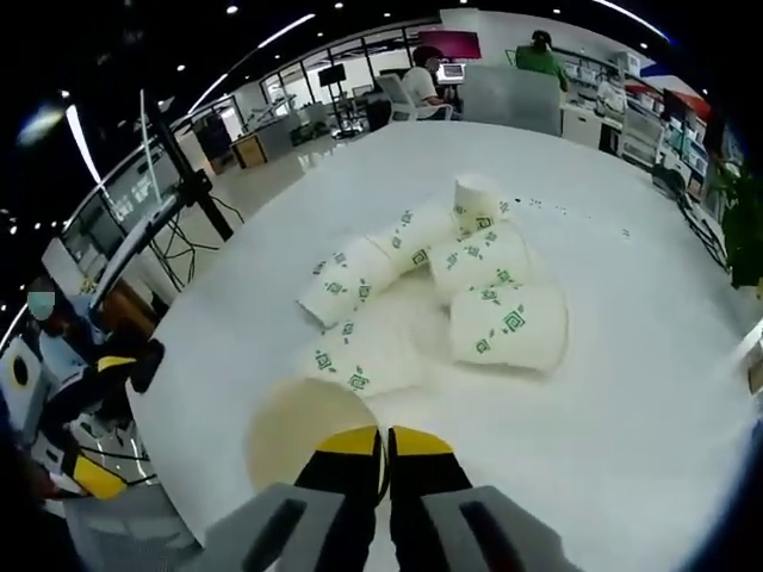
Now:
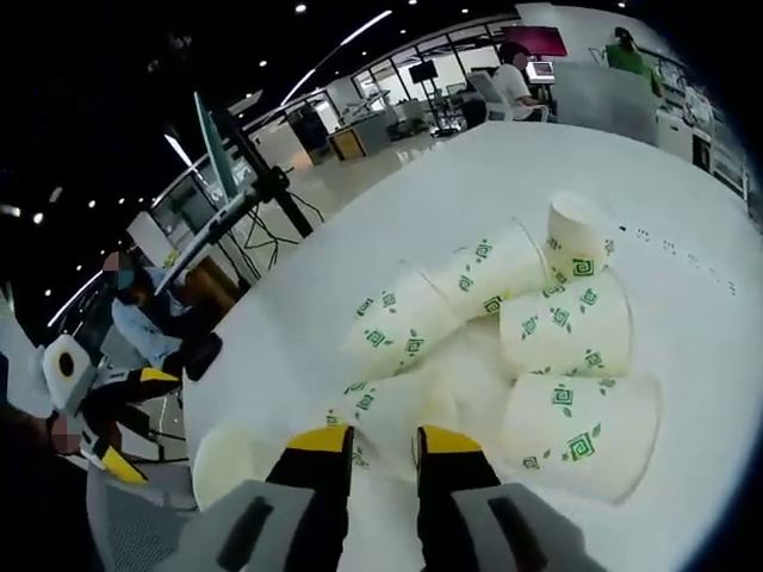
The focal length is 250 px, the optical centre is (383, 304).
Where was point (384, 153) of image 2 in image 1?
[285, 158]
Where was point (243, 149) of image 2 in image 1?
[169, 149]
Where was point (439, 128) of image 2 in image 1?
[341, 130]
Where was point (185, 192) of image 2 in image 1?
[93, 213]
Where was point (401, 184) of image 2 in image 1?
[316, 181]
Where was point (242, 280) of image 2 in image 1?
[156, 299]
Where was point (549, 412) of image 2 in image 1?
[483, 305]
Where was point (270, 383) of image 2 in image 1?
[227, 367]
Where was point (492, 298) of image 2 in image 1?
[418, 251]
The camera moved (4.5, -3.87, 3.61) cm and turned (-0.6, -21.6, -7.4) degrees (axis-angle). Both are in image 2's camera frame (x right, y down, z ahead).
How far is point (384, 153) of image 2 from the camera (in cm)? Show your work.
In image 1: (285, 158)
Lens distortion: too large to triangulate
Estimated depth ≈ 369.0 cm
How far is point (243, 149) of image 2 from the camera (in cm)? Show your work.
In image 1: (169, 149)
Lens distortion: too large to triangulate
Estimated depth ≈ 42.1 cm
